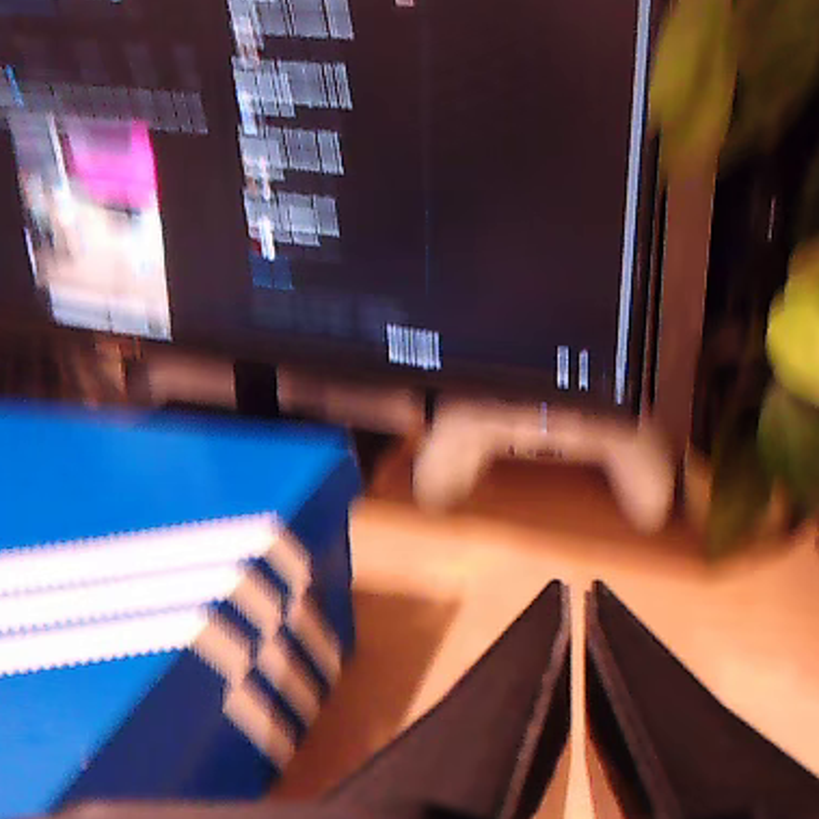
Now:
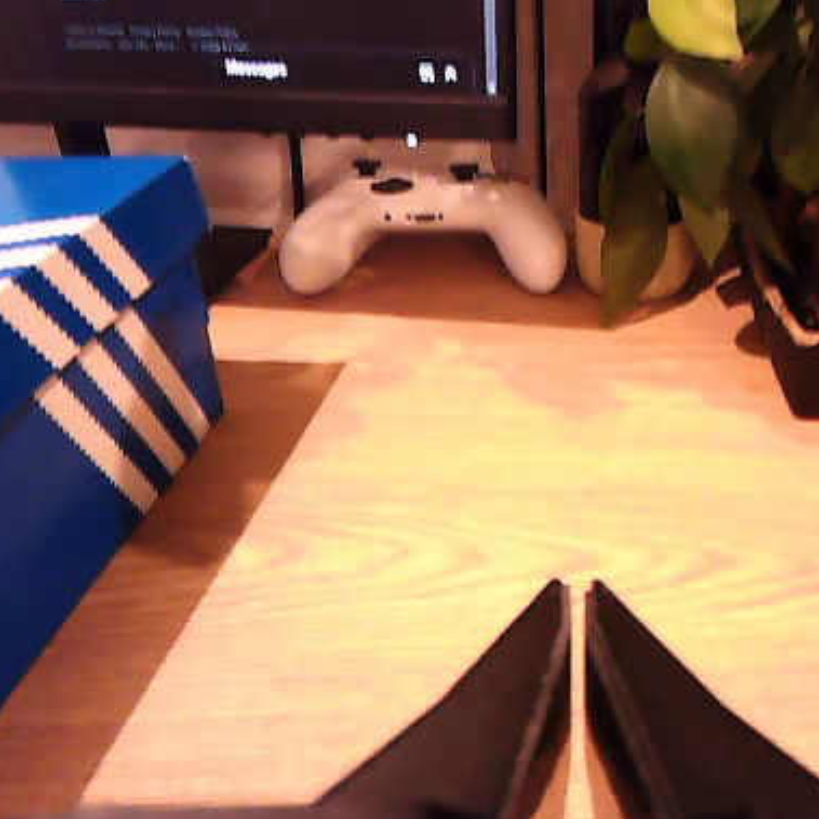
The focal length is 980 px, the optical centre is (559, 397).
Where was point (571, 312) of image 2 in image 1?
[674, 556]
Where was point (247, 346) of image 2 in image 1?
[378, 573]
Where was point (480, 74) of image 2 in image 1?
[610, 383]
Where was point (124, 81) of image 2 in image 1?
[299, 353]
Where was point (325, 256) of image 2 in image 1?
[453, 482]
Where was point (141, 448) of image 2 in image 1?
[286, 712]
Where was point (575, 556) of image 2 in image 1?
out of view
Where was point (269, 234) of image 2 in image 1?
[402, 441]
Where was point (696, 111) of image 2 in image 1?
[805, 439]
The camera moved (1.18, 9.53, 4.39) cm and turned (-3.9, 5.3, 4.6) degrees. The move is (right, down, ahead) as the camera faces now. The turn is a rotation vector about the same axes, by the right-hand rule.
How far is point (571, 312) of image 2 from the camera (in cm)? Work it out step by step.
Same point in image 1: (674, 556)
Lens distortion: small
Corrected for the turn = (674, 556) rotated by (3.9, -5.3, -4.6) degrees = (592, 481)
Disparity in y = 481 - 312 = 169 px
Pixels from centre = 481 - 397 = 84 px
Depth = (focal length × move down - pixels from centre × move ahead) / disparity = (980 × 9.53 - 84 × 4.39) / 169 = (9339.4 - 368.76) / 169 = 8970.64 / 169 = 53.1 cm
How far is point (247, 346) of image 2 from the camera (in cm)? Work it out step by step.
Same point in image 1: (378, 573)
Lens distortion: small
Corrected for the turn = (378, 573) rotated by (3.9, -5.3, -4.6) degrees = (297, 526)
Disparity in y = 526 - 346 = 180 px
Pixels from centre = 526 - 397 = 129 px
Depth = (focal length × move down - pixels from centre × move ahead) / disparity = (980 × 9.53 - 129 × 4.39) / 180 = (9339.4 - 566.31) / 180 = 8773.09 / 180 = 48.7 cm
